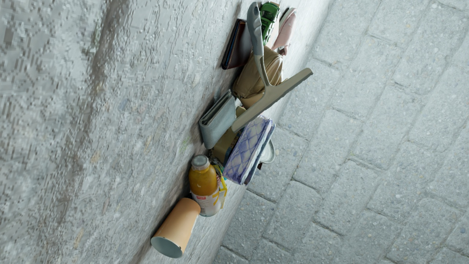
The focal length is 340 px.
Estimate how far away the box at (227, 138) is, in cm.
93.0
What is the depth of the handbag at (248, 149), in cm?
89.2
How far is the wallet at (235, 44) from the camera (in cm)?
67.5
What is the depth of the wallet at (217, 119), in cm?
74.0
